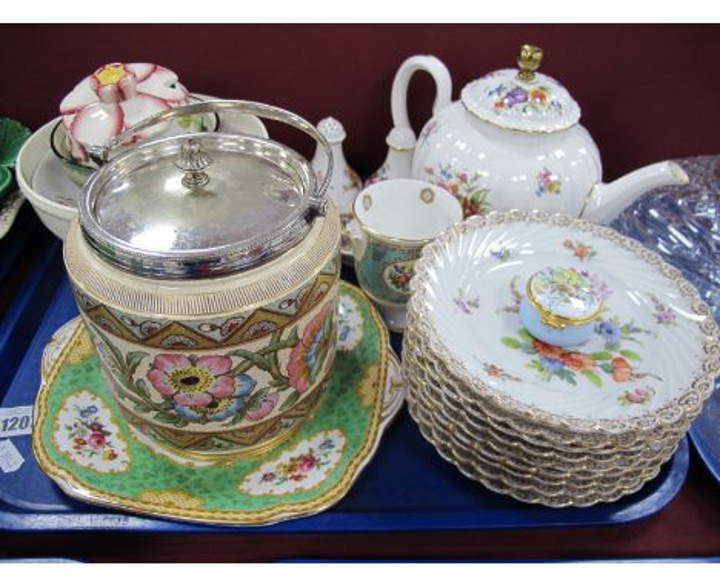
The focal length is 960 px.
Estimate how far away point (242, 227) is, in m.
0.54
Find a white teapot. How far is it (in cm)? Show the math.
Location: (516, 143)
Endpoints: (393, 97), (679, 183)
Apparent size = sqrt((679 - 393)**2 + (183 - 97)**2) = 299 px
Real size ~ 21.1 cm
Distance from the camera = focal length * real size / apparent size = 960 * 21.1 / 299 = 67.7 cm
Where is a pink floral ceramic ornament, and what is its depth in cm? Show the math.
Location: (117, 103)
Endpoints: (65, 128), (176, 76)
Apparent size = sqrt((176 - 65)**2 + (128 - 76)**2) = 123 px
Real size ~ 8.5 cm
Distance from the camera = focal length * real size / apparent size = 960 * 8.5 / 123 = 66.3 cm
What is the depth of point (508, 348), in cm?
60.7
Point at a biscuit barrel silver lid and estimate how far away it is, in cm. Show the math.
Location: (200, 199)
Endpoints: (80, 220), (330, 174)
Apparent size = sqrt((330 - 80)**2 + (220 - 174)**2) = 254 px
Real size ~ 14.6 cm
Distance from the camera = focal length * real size / apparent size = 960 * 14.6 / 254 = 55.2 cm
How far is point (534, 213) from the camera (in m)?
0.67
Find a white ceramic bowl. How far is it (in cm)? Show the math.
Location: (62, 187)
Endpoints: (22, 190), (259, 119)
Apparent size = sqrt((259 - 22)**2 + (190 - 119)**2) = 247 px
Real size ~ 18.6 cm
Distance from the camera = focal length * real size / apparent size = 960 * 18.6 / 247 = 72.3 cm
